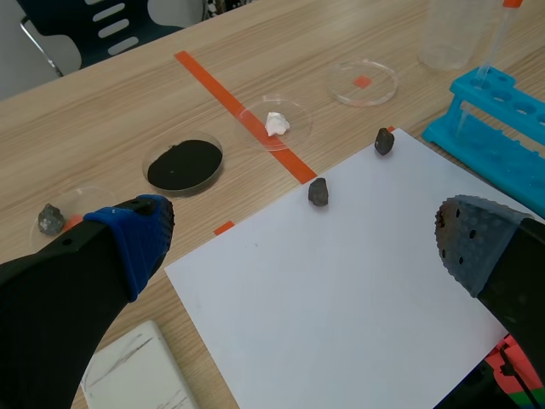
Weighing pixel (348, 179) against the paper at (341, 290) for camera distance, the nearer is the paper at (341, 290).
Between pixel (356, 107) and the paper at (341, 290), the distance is 0.24 metres.
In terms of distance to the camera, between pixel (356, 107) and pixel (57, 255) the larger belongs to pixel (356, 107).
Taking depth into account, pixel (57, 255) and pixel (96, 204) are 0.32 metres apart.
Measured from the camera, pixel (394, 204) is 0.32 metres away.
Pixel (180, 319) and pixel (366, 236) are 0.18 metres apart.
